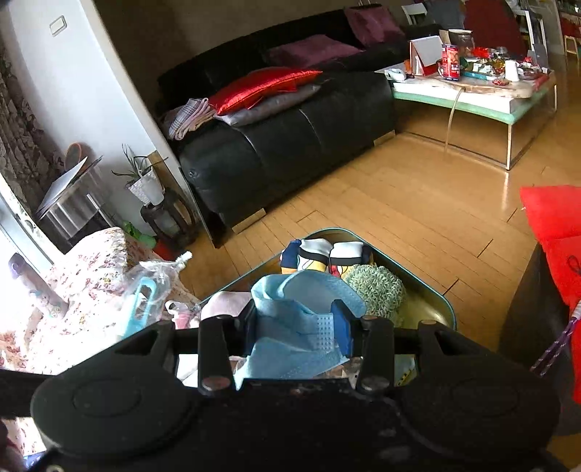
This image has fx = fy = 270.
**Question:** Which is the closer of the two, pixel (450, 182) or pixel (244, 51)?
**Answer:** pixel (450, 182)

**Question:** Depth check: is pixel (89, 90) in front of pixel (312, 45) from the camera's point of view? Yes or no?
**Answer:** yes

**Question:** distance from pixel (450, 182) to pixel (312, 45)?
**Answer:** ~171.7 cm

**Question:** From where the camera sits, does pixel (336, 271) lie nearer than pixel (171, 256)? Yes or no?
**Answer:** yes

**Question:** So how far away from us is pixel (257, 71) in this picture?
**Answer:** ~104.6 cm

